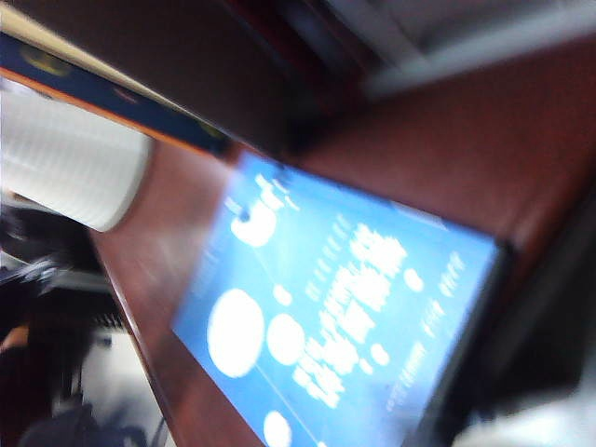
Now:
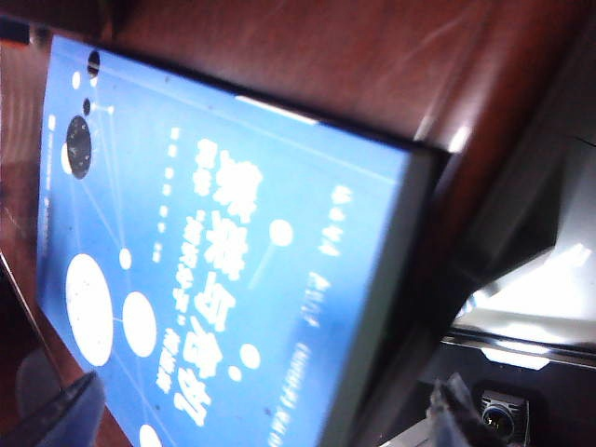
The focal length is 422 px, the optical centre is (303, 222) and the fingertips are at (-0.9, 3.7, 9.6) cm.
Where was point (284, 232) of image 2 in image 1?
[414, 279]
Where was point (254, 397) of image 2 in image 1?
[381, 382]
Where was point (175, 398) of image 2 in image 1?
[311, 389]
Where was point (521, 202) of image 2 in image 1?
[550, 285]
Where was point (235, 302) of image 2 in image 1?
[371, 321]
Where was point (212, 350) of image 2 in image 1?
[351, 356]
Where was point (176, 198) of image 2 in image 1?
[332, 255]
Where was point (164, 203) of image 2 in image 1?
[321, 257]
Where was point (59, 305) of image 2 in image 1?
[198, 329]
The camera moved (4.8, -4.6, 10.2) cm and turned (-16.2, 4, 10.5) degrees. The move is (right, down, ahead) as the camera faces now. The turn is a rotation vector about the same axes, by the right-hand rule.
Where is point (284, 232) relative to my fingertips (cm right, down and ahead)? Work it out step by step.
In image 1: (414, 279)
Lens distortion: small
Corrected for the turn = (414, 279) rotated by (16.2, -4, -10.5) degrees = (381, 141)
Disparity in x = 381 − 284 = 97 px
Pixels from centre = 381 − 303 = 78 px
Depth = (focal length × move right − pixels from centre × move ahead) / disparity = (422 × 4.8 − 78 × 10.2) / 97 = (2025.6 − 795.6) / 97 = 1230 / 97 = 12.7 cm
Right of the camera = (x − centre x) × depth / focal length = (284 − 303) × 12.7 / 422 = -0.6 cm
Down from the camera = (y − centre y) × depth / focal length = (232 − 222) × 12.7 / 422 = 0.3 cm
Offset = (right, down, depth) − fingertips = (-0.6, 0.3, 12.7) − (-0.9, 3.7, 9.6) = (0.3, -3.4, 3.1) cm
Would closing now pinch that exact spot? no
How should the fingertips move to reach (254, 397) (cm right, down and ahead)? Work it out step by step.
In image 1: (381, 382)
Lens distortion: small
Corrected for the turn = (381, 382) rotated by (16.2, -4, -10.5) degrees = (363, 242)
Disparity in y = 242 − 397 = -155 px
Pixels from centre = 242 − 222 = 20 px
Depth = (focal length × move down − pixels from centre × move ahead) / disparity = (422 × (-4.6) − 20 × 10.2) / (-155) = (-1941.2 − 204) / (-155) = -2145.2 / (-155) = 13.8 cm
Right of the camera = (x − centre x) × depth / focal length = (254 − 303) × 13.8 / 422 = -1.6 cm
Down from the camera = (y − centre y) × depth / focal length = (397 − 222) × 13.8 / 422 = 5.7 cm
Offset = (right, down, depth) − fingertips = (-1.6, 5.7, 13.8) − (-0.9, 3.7, 9.6) = (-0.7, 2.0, 4.2) cm
Would closing now pinch that exact spot? no
